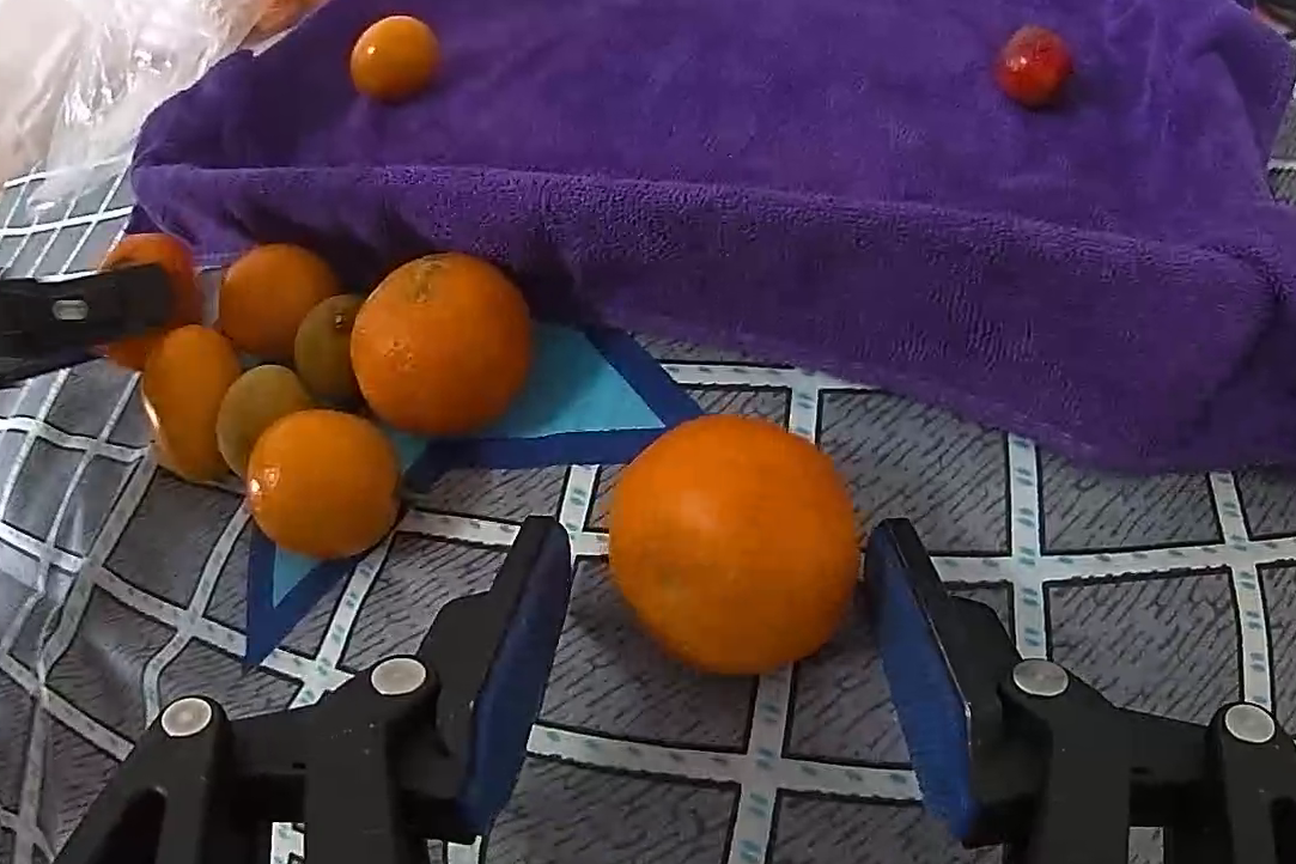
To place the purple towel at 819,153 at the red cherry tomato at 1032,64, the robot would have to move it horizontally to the right in the image.
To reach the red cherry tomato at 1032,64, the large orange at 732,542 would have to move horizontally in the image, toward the right.
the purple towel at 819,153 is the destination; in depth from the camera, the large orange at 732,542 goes farther
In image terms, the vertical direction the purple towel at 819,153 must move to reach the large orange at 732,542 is down.
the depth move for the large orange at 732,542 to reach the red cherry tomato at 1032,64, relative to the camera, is farther
